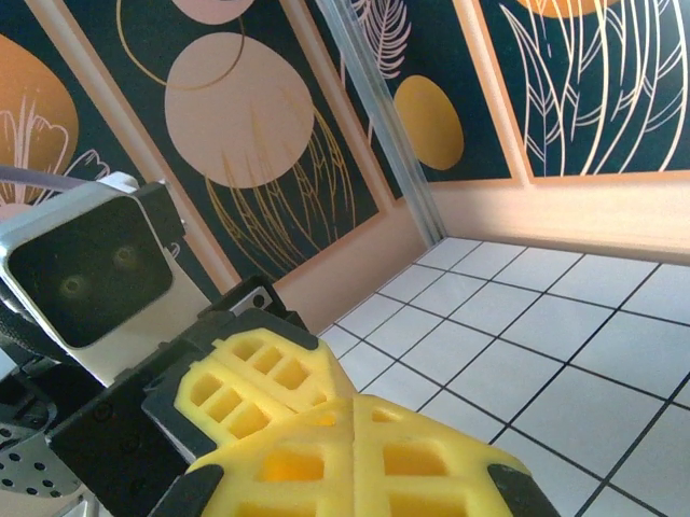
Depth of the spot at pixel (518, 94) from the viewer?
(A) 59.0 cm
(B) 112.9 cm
A
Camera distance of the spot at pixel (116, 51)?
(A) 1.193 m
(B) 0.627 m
B
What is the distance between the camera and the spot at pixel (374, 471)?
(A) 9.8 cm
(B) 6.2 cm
B
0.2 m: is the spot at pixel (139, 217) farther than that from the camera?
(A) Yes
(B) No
B
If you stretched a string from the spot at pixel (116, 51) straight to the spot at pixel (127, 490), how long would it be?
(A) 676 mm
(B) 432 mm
A
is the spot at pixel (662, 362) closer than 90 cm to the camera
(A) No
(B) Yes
B
